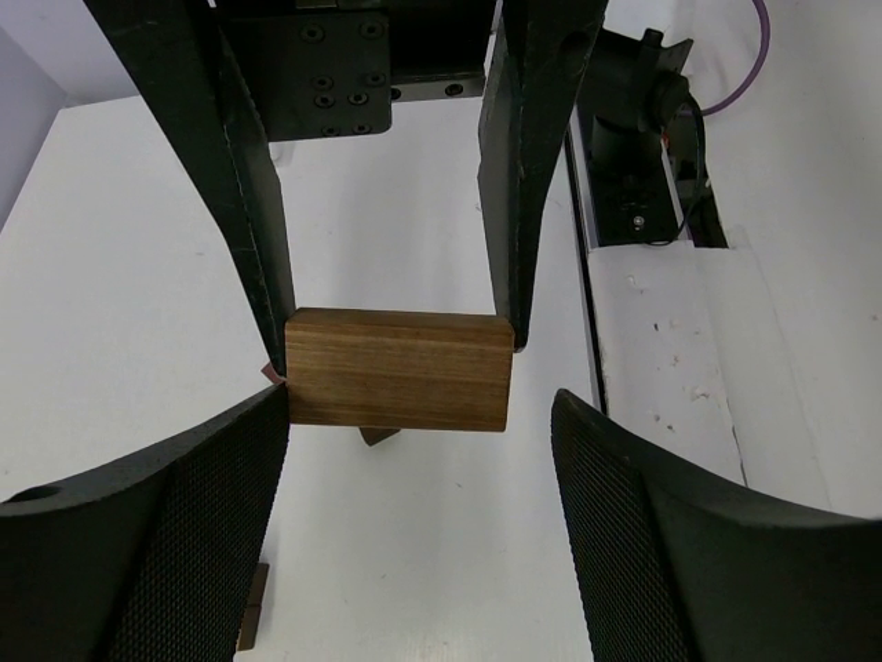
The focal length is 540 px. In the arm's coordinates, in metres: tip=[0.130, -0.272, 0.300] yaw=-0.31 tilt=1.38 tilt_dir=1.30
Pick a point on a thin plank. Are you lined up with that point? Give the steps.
Thin plank: pixel (365, 368)
Spot straight below the gripper: (417, 398)
Gap right in the picture ≈ -0.012 m
Gap up in the picture ≈ 0.006 m
Picture right, in the arm's axes = (cos(yaw), sin(yaw)) = (cos(-0.31), sin(-0.31)) = (0.952, -0.305)
Picture up, in the arm's axes = (-sin(yaw), cos(yaw)) = (0.305, 0.952)
Move = gap right · picture right + gap up · picture up = -0.012 · (0.952, -0.305) + 0.006 · (0.305, 0.952) = (-0.010, 0.009) m
Goal = tip + move = (0.130, -0.272) + (-0.010, 0.009) = (0.120, -0.263) m
Length of the move = √((-0.010)² + 0.009²) = 0.013 m
Lined up (within 0.02 m)? 0.013 < 0.02, so yes
